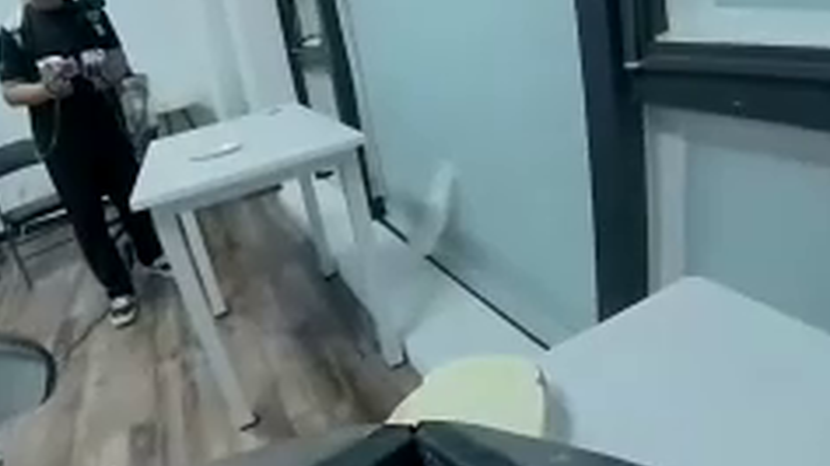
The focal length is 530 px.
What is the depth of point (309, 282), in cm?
220.4
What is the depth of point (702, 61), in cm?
72.8
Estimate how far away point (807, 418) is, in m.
0.317
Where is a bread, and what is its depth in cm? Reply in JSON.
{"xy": [474, 390], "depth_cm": 41.0}
